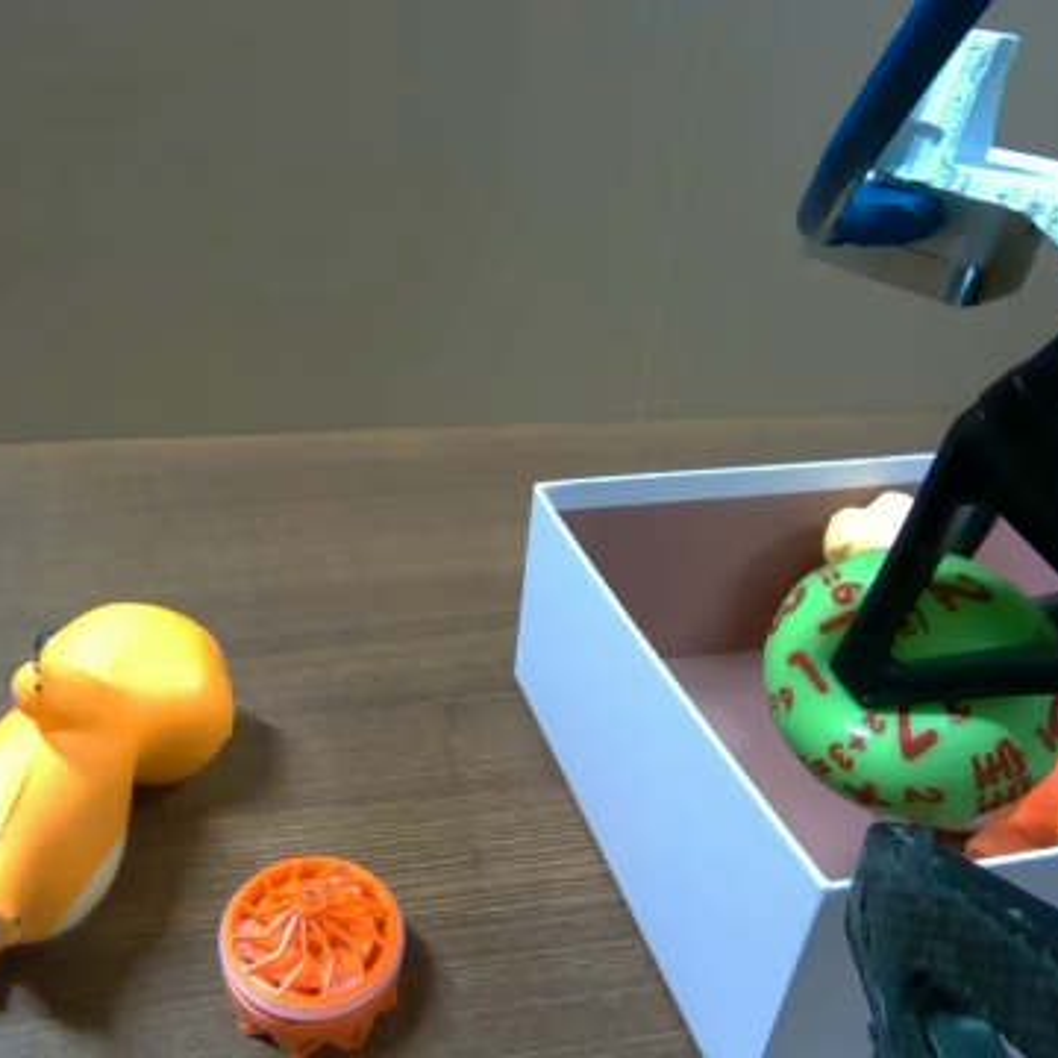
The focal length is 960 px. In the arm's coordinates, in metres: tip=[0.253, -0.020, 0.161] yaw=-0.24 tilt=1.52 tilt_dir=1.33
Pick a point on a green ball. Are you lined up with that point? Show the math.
Green ball: at (936, 762)
Spot straight below the gripper: below the image
Offset right in the image ≈ 0.135 m
Offset up in the image ≈ 0.110 m
Image right, in the arm's axes = (cos(yaw), sin(yaw)) = (cos(-0.24), sin(-0.24)) = (0.971, -0.238)
Image up, in the arm's axes = (-sin(yaw), cos(yaw)) = (0.238, 0.971)
Move = offset right × image right + offset up × image up = 0.135 × (0.971, -0.238) + 0.110 × (0.238, 0.971) = (0.157, 0.075) m
Goal = tip + move = (0.253, -0.020) + (0.157, 0.075) = (0.410, 0.055) m
Length of the move = √(0.157² + 0.075²) = 0.174 m
Lined up (within 0.02 m)? 0.174 ≥ 0.02, so no
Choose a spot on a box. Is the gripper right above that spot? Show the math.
Box: at (668, 553)
Spot straight below the gripper: below the image
Offset right in the image ≈ 0.113 m
Offset up in the image ≈ 0.267 m
Image right, in the arm's axes = (cos(yaw), sin(yaw)) = (cos(-0.24), sin(-0.24)) = (0.971, -0.238)
Image up, in the arm's axes = (-sin(yaw), cos(yaw)) = (0.238, 0.971)
Move = offset right × image right + offset up × image up = 0.113 × (0.971, -0.238) + 0.267 × (0.238, 0.971) = (0.173, 0.232) m
Goal = tip + move = (0.253, -0.020) + (0.173, 0.232) = (0.426, 0.212) m
Length of the move = √(0.173² + 0.232²) = 0.289 m
Lined up (within 0.02 m)? 0.289 ≥ 0.02, so no
